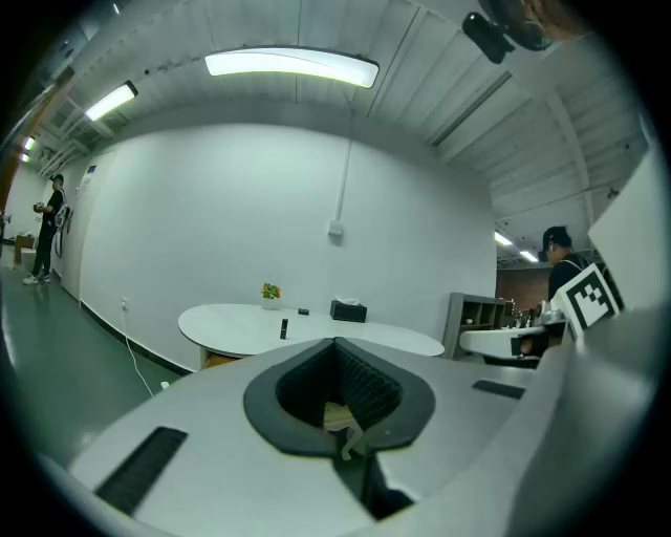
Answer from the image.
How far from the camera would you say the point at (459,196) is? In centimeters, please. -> 133.2 centimeters, roughly.
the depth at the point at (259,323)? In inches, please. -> It's about 24.1 inches away.
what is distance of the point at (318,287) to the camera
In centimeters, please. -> The camera is 101.3 centimeters from the point at (318,287).
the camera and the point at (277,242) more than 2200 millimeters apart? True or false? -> False.
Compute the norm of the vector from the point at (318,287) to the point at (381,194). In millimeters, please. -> My estimate is 851 millimeters.
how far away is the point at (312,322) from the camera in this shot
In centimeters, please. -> Roughly 78.8 centimeters.
